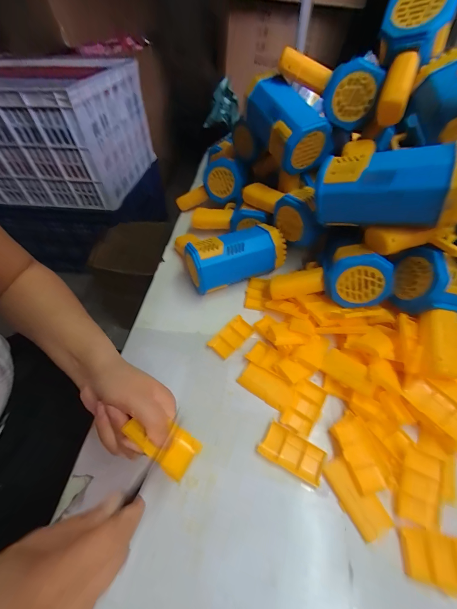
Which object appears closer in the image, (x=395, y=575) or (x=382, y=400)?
(x=395, y=575)

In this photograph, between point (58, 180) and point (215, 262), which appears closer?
point (215, 262)

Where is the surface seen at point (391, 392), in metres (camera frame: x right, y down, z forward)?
(0.183, 0.099, 0.283)

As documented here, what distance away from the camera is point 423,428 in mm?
275

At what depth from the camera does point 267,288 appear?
0.418 meters

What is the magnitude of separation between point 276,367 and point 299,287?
0.122 m

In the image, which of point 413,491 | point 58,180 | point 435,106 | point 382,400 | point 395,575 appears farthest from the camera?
point 58,180

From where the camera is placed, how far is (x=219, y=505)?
9.53 inches

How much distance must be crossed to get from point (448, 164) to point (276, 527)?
371 mm

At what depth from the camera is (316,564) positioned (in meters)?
0.216

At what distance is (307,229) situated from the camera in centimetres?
38.2

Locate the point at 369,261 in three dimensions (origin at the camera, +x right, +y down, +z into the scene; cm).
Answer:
(17.4, -5.3, 31.0)

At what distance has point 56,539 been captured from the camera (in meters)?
0.157

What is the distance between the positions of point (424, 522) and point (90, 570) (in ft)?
0.905

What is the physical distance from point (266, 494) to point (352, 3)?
143.3 centimetres

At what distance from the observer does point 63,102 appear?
808 mm

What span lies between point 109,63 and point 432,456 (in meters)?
1.700

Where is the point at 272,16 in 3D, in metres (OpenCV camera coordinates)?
(0.159, -1.035, 0.902)

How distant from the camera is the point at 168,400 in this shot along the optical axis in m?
0.239

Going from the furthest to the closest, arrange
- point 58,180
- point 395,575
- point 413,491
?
point 58,180, point 413,491, point 395,575

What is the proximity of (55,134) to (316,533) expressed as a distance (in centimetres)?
127.7

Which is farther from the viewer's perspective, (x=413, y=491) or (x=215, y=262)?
(x=215, y=262)

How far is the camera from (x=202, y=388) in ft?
1.037
